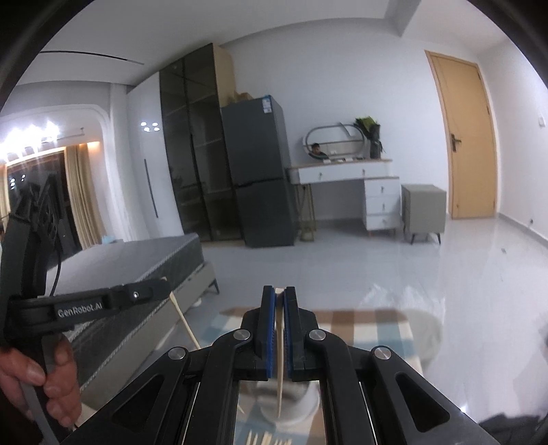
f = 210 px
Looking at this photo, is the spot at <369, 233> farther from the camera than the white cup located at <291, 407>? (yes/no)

Yes

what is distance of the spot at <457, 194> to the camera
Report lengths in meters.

1.83 metres

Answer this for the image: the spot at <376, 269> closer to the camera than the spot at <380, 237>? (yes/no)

Yes

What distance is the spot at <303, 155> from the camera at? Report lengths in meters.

2.14 metres

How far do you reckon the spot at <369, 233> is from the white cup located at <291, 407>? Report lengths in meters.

1.94 metres

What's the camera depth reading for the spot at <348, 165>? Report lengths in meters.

1.67 metres

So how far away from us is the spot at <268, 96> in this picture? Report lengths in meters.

1.53 metres

